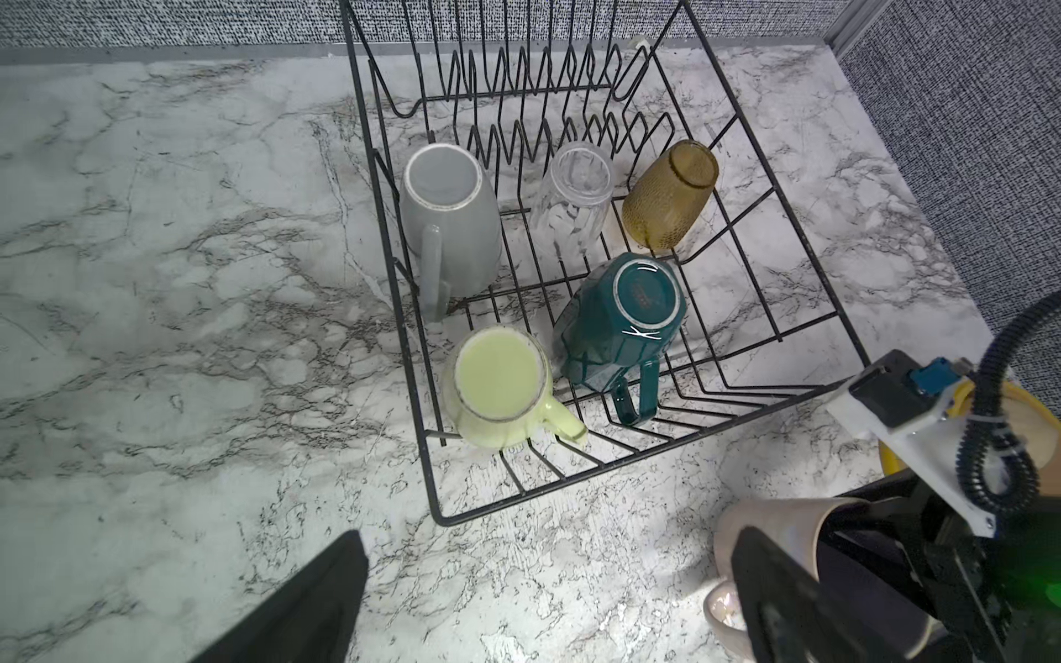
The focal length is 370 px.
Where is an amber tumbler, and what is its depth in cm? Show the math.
Position in the image: (665, 203)
Edges: (643, 174), (699, 213)
Size in pixels = √((699 - 643)² + (213 - 174)²) = 68 px
True size ≈ 6.2 cm
Depth = focal length · true size / size in pixels = 370 · 6.2 / 68 = 33.7 cm
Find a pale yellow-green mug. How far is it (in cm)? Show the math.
Position in the image: (499, 401)
Edges: (456, 427), (551, 375)
Size in pixels = √((551 - 456)² + (427 - 375)²) = 108 px
True size ≈ 6.0 cm
Depth = focal length · true size / size in pixels = 370 · 6.0 / 108 = 20.6 cm
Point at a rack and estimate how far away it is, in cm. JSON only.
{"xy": [488, 88], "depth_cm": 43.7}
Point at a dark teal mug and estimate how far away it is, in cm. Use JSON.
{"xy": [620, 319], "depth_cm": 23.8}
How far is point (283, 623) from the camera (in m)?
0.066
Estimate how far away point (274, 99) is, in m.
0.389
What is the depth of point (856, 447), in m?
0.393
